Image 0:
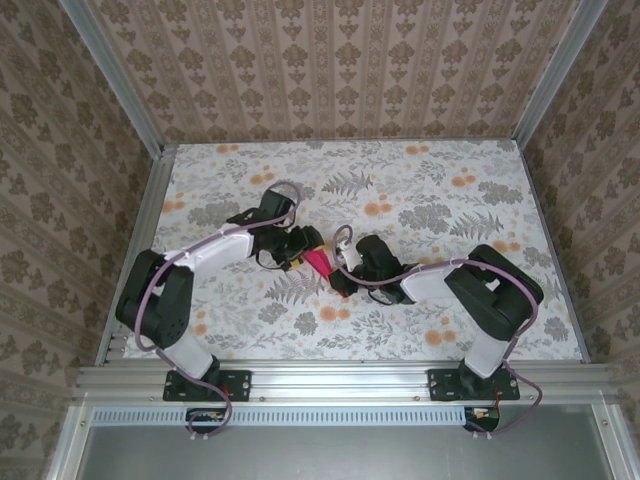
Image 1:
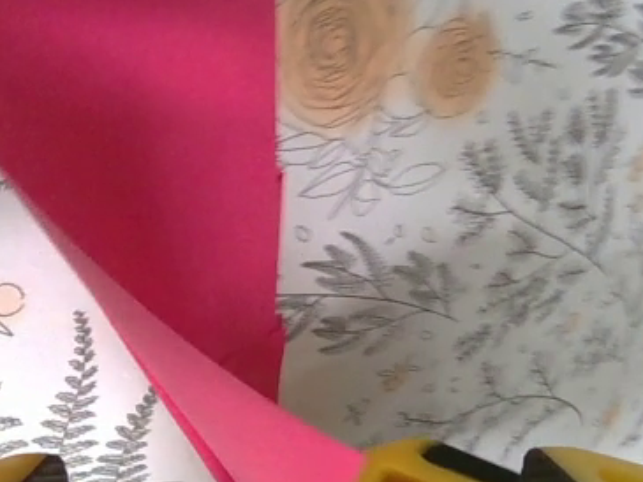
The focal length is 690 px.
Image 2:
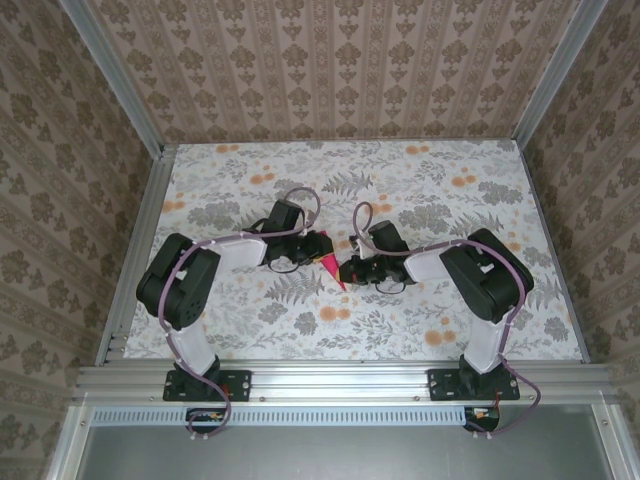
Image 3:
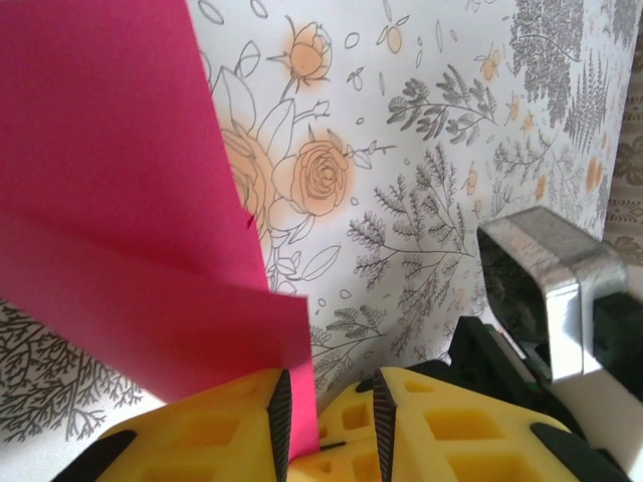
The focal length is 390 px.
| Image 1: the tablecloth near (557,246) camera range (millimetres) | 253 |
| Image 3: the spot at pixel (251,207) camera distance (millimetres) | 118 |
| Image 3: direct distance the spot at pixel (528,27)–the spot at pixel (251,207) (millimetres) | 234 |
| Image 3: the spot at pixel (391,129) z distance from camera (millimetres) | 160 |
